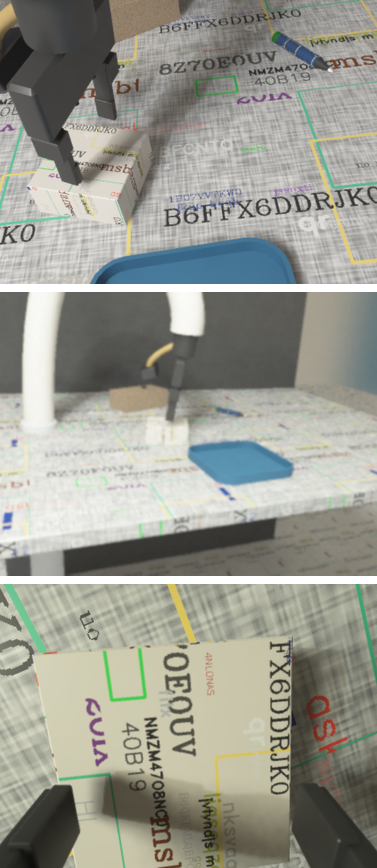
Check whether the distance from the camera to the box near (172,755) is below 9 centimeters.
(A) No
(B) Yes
A
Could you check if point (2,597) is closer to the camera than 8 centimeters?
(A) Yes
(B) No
B
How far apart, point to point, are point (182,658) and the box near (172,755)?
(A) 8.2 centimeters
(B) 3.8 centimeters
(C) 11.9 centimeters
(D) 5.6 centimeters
B
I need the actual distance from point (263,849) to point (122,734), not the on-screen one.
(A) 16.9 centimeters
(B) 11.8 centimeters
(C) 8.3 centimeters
C
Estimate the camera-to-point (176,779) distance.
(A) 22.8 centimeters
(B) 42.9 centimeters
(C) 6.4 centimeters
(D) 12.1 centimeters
D
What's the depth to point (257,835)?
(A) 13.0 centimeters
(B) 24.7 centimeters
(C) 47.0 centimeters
A
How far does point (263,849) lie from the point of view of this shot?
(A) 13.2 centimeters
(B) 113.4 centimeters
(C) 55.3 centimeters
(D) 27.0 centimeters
A
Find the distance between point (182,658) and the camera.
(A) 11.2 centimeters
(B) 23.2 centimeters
A
